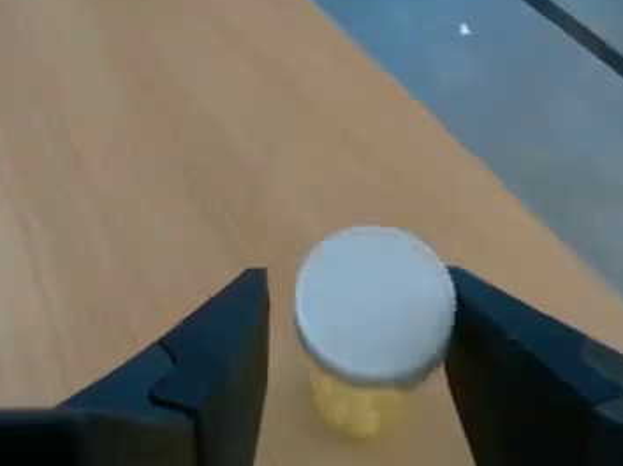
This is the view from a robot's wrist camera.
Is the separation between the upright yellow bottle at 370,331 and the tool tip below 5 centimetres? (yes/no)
Yes
